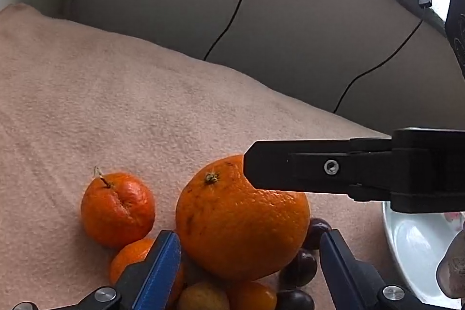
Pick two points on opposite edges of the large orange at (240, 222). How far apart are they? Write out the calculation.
Physical size: about 6.7 cm
Opposite edges: (184, 188), (294, 255)
Apparent size = sqrt((294 - 184)^2 + (255 - 188)^2) = 129 px
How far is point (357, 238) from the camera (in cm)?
23.6
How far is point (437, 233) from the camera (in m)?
0.282
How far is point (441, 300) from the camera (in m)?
0.218
